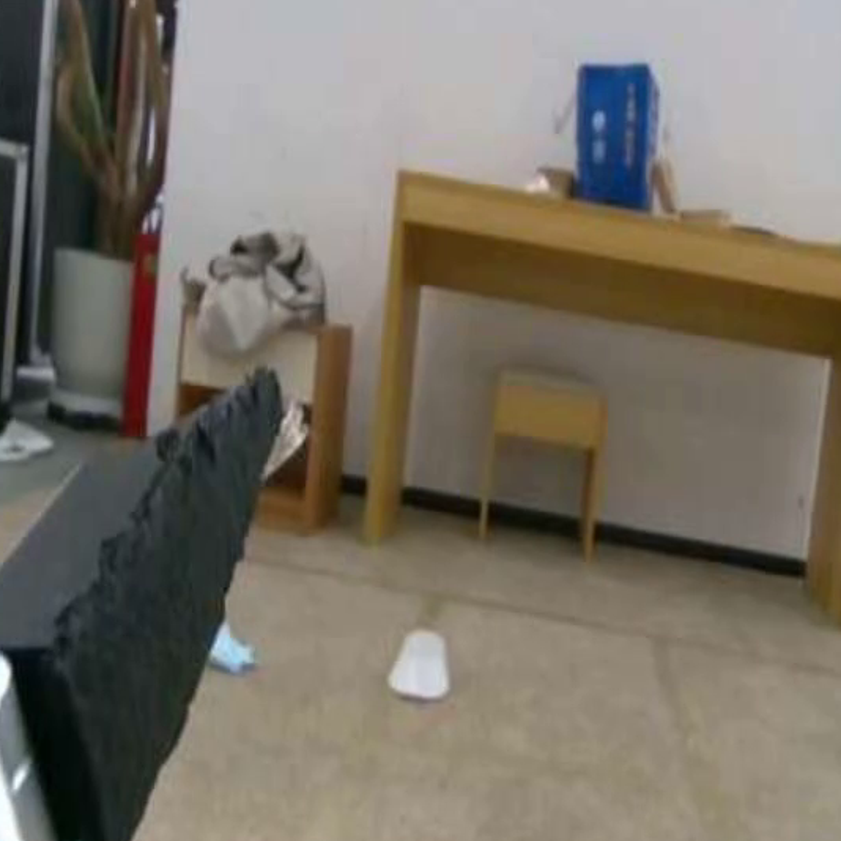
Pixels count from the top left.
| width of the bluish bag liner in scene | 0.22 m |
